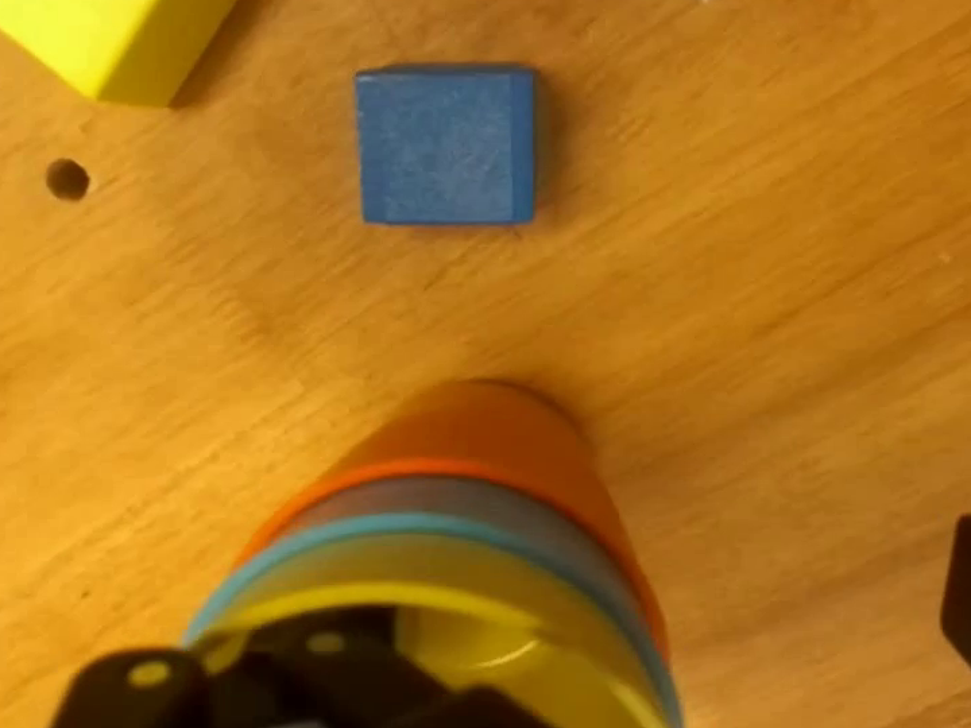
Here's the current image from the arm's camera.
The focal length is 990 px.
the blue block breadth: 34 millimetres
